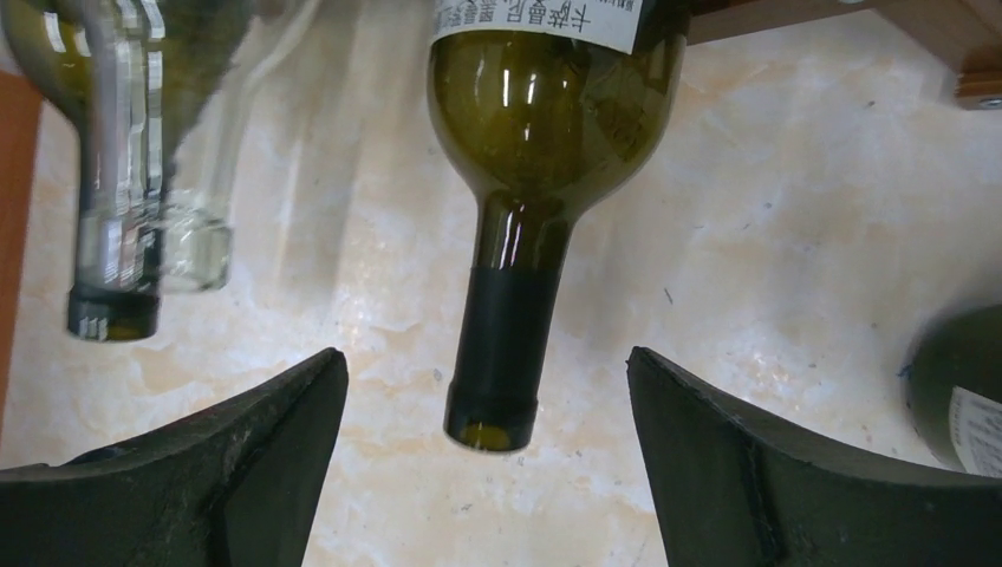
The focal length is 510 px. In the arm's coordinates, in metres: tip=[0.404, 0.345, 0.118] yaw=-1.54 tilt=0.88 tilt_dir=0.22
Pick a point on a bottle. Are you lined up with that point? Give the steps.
Bottle: at (554, 70)
Where the gripper would land if lowered vertically: (493, 353)
Offset right in the picture ≈ 0.021 m
Offset up in the picture ≈ 0.074 m
Picture right, in the arm's axes = (cos(yaw), sin(yaw)) = (cos(-1.54), sin(-1.54)) = (0.031, -1.000)
Picture up, in the arm's axes = (-sin(yaw), cos(yaw)) = (1.000, 0.031)
Move = offset right * picture right + offset up * picture up = 0.021 * (0.031, -1.000) + 0.074 * (1.000, 0.031) = (0.075, -0.019) m
Goal = tip + move = (0.404, 0.345) + (0.075, -0.019) = (0.479, 0.326) m
Length of the move = sqrt(0.075^2 + (-0.019)^2) = 0.077 m
Lined up (within 0.02 m)? 0.077 >= 0.02, so no
